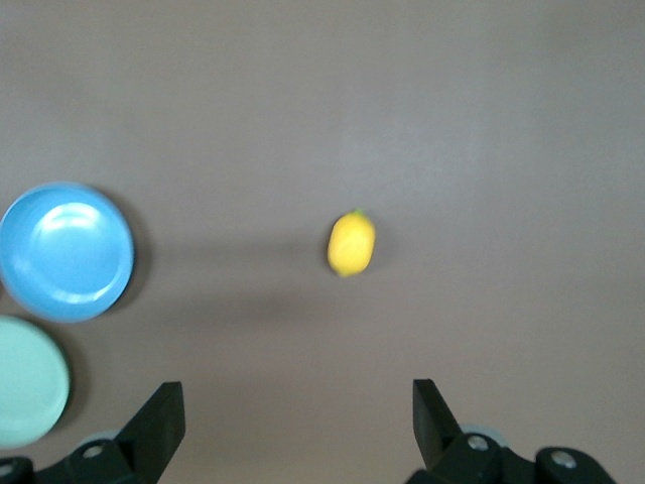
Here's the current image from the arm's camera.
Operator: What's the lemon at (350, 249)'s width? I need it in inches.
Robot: 2.3 in
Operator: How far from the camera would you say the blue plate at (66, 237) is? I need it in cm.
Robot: 57.7 cm
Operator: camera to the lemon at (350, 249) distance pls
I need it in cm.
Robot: 50.9 cm
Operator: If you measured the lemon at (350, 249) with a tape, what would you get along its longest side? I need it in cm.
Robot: 9.0 cm
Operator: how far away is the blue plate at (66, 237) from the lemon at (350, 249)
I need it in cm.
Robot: 42.5 cm
